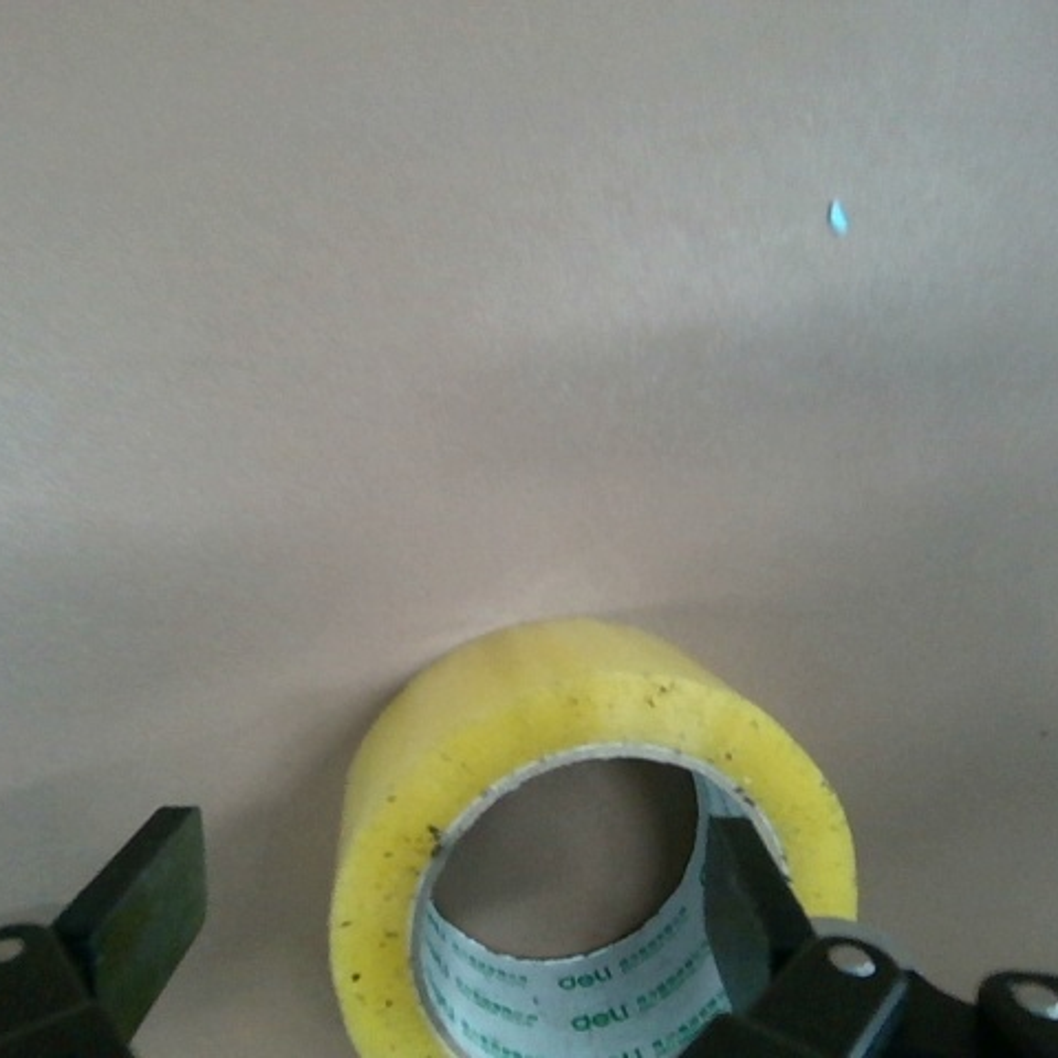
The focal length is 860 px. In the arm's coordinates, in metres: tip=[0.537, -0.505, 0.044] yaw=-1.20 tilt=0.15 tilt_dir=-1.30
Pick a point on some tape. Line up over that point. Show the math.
Tape: at (594, 851)
Going straight down, the gripper lands at: (455, 858)
Offset right in the picture: about 0.039 m
Offset up in the picture: about -0.025 m
Picture right, in the arm's axes = (cos(yaw), sin(yaw)) = (cos(-1.20), sin(-1.20)) = (0.362, -0.932)
Picture up, in the arm's axes = (-sin(yaw), cos(yaw)) = (0.932, 0.362)
Move = offset right * picture right + offset up * picture up = 0.039 * (0.362, -0.932) + (-0.025) * (0.932, 0.362) = (-0.009, -0.045) m
Goal = tip + move = (0.537, -0.505) + (-0.009, -0.045) = (0.528, -0.550) m
Length of the move = sqrt((-0.009)^2 + (-0.045)^2) = 0.046 m
Lined up before moving (within 0.02 m)? 0.046 >= 0.02, so no
